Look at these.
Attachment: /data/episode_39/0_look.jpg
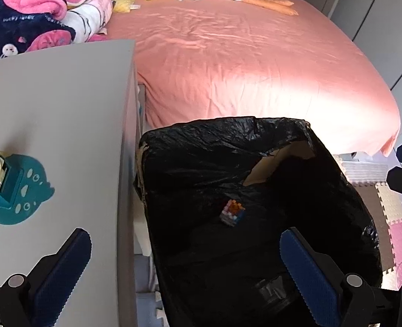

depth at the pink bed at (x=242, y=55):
34.7 in
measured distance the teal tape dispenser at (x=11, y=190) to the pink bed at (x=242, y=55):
36.4 in
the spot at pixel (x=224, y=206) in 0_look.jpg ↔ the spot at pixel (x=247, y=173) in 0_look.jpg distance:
3.5 in
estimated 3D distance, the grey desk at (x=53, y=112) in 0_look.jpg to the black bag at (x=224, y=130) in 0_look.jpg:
10.4 in
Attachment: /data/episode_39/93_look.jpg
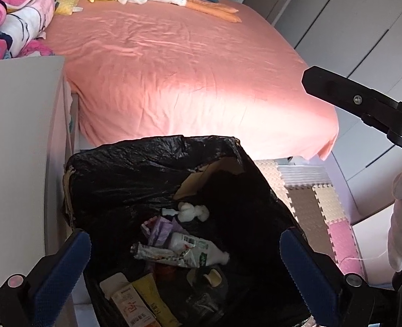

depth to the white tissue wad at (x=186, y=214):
20.8 in
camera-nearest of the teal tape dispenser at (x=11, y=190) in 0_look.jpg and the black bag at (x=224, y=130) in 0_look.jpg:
the teal tape dispenser
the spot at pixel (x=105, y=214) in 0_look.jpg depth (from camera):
7.4 in
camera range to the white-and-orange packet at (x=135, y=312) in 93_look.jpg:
14.6 in
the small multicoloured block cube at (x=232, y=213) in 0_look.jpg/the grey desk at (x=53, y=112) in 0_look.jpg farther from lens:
the small multicoloured block cube
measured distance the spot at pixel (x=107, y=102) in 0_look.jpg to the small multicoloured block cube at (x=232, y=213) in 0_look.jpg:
13.4 in
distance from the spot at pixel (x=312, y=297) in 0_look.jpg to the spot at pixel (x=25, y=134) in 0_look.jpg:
11.6 in
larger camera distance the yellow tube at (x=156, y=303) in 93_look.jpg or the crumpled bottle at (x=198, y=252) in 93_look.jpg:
the crumpled bottle
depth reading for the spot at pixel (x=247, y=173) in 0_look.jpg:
20.8 in
